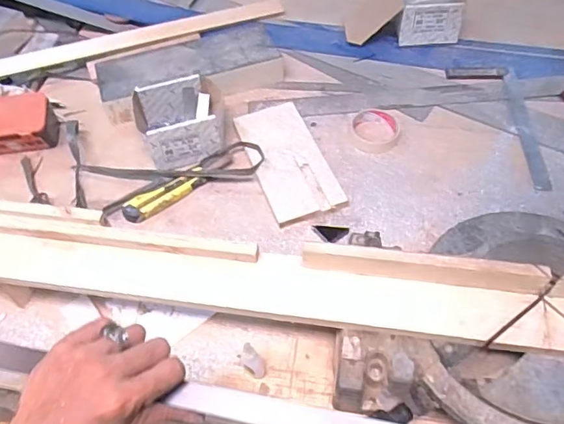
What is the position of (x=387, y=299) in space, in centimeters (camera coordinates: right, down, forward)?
(13.0, 10.7, 61.7)

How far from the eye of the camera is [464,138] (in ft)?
2.87

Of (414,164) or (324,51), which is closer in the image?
(414,164)

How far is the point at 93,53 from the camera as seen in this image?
3.317ft

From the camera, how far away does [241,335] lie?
687 mm

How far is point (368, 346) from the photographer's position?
59.3 centimetres

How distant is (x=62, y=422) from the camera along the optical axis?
36.9 cm

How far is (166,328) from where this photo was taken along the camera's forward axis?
68.9cm

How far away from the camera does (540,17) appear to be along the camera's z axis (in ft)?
3.54

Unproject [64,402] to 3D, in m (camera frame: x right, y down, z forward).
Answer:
(-0.162, 0.142, 0.373)

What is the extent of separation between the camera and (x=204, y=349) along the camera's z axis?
26.73 inches

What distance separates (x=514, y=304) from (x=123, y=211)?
0.58m

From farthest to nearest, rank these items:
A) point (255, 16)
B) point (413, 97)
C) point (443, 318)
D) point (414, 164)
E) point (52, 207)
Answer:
point (255, 16), point (413, 97), point (414, 164), point (52, 207), point (443, 318)

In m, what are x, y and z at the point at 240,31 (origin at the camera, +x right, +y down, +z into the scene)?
(-0.083, -0.361, 1.006)

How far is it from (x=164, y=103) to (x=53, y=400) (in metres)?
0.61

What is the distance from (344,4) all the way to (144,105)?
53.1 cm

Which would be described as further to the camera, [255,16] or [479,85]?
[255,16]

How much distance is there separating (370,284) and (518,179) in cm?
37.5

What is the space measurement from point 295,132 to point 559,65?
1.735ft

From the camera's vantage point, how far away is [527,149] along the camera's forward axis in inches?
33.71

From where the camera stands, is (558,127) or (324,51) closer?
(558,127)

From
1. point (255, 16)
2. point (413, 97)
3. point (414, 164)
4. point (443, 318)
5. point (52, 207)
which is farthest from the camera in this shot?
point (255, 16)

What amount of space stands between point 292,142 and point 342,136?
9.1 cm
